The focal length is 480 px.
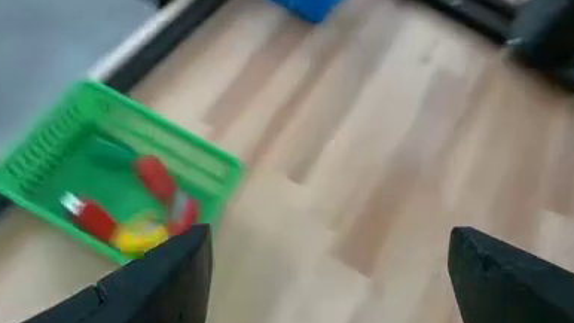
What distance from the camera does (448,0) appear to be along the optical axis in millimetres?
632

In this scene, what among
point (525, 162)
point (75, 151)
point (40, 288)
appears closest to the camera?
point (40, 288)

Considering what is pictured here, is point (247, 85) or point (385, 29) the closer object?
point (247, 85)

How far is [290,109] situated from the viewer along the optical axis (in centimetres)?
49.4

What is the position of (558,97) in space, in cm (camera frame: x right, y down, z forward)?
(33.6, -7.9, 59.2)

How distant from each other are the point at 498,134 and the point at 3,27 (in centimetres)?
155.3

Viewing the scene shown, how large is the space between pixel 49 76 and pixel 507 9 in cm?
130.3

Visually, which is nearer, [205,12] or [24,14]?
[205,12]

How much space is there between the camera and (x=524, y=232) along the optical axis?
47.2 centimetres

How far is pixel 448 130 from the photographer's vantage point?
0.52 metres

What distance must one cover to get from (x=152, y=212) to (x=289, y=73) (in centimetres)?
21.3

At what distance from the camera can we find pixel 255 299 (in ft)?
1.26

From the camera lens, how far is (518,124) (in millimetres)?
551

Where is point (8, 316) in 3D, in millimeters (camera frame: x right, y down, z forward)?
(-199, 110, 339)

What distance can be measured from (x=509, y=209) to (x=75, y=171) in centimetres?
41.3

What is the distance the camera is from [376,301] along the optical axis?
40.4 cm

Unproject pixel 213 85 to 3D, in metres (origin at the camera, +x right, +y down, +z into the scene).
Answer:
(-0.074, -0.076, 0.488)

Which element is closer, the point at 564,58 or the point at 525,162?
the point at 525,162

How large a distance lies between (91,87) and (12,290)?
0.536ft

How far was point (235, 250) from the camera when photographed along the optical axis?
15.80 inches

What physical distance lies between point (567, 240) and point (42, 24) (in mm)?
1610

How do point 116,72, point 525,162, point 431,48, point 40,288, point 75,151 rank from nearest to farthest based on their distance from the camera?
point 40,288
point 75,151
point 116,72
point 525,162
point 431,48

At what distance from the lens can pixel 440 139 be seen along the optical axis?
0.52 metres
